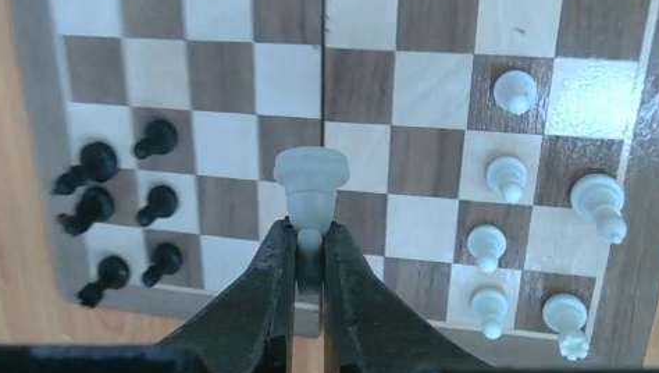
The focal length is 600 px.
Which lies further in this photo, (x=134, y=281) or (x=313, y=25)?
(x=134, y=281)

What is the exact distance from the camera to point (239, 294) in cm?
9.7

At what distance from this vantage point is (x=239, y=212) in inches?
10.91

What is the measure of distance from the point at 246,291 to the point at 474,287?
0.190 metres

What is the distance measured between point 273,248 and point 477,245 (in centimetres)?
15.5

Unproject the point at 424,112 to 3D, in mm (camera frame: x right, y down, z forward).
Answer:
(38, -30, 242)

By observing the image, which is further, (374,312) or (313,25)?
(313,25)

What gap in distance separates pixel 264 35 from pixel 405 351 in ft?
0.621

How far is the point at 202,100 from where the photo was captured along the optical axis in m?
0.259

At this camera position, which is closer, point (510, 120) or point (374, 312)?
point (374, 312)

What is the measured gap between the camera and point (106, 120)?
0.271 meters

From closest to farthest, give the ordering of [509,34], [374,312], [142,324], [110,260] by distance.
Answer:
[374,312]
[509,34]
[110,260]
[142,324]

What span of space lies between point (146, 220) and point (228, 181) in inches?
1.56

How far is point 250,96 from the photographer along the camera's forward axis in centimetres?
25.3

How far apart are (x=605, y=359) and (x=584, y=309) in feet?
0.103

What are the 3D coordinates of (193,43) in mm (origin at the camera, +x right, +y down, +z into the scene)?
(-57, -60, 249)

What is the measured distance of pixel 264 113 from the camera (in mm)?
255

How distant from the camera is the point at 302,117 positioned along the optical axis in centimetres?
25.3

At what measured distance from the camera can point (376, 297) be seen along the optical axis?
9.6 cm

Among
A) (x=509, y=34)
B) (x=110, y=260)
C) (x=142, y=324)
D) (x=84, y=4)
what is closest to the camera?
(x=509, y=34)

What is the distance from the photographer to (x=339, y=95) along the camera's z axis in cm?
24.6

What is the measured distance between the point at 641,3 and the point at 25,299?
0.355 m

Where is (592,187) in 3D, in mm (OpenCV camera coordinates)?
(101, 0, 233)
